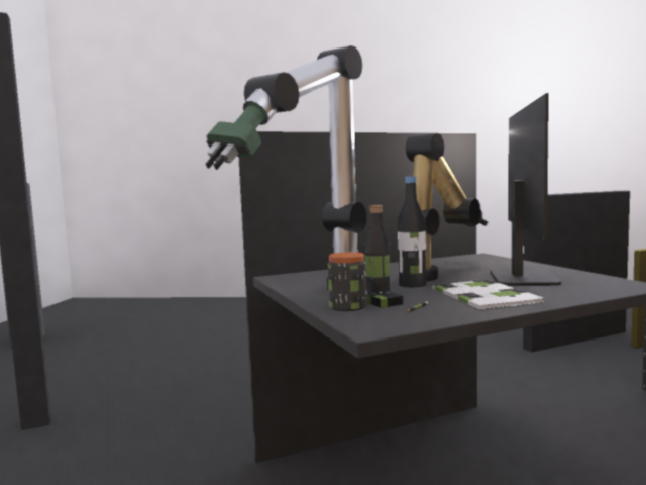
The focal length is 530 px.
Which is closest to the camera between the surface at (433, 279) and the jar at (347, 281)?
the jar at (347, 281)

Which is closest to the camera between the surface at (79, 385) and the book at (487, 294)?
the book at (487, 294)

Which is closest to the camera between the surface at (543, 107) and the monitor at (527, 190)?
the surface at (543, 107)

Can you see whether the surface at (341, 243) or the surface at (311, 158) is farther from the camera?
the surface at (311, 158)

